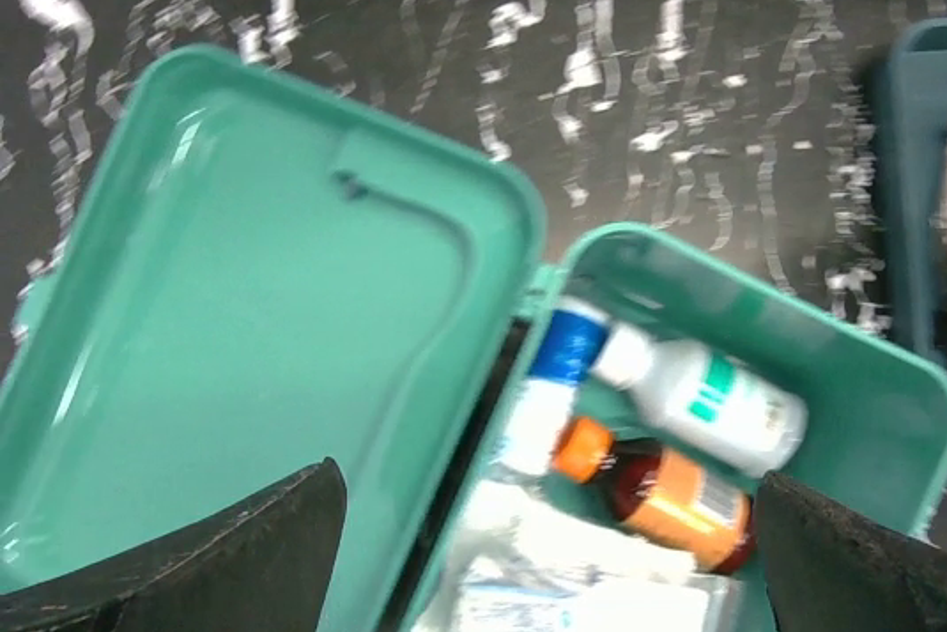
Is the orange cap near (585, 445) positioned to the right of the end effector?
yes
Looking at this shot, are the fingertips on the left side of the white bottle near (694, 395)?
yes
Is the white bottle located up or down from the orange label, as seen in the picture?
up
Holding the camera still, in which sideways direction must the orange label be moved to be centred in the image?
left
